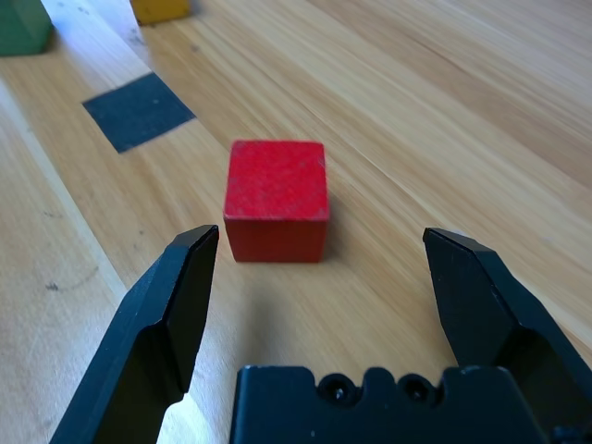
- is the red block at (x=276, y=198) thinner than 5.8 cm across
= Yep.
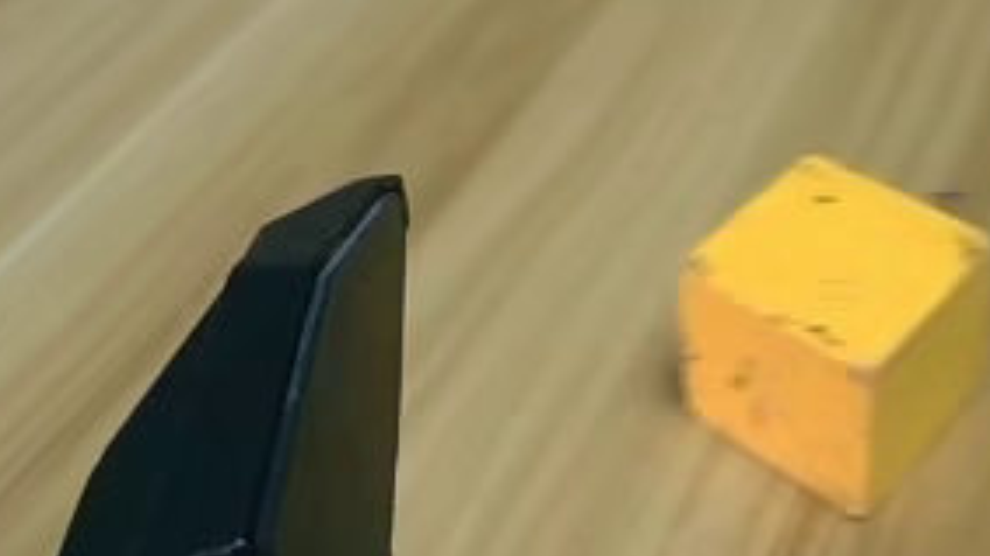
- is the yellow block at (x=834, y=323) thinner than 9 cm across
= Yep.
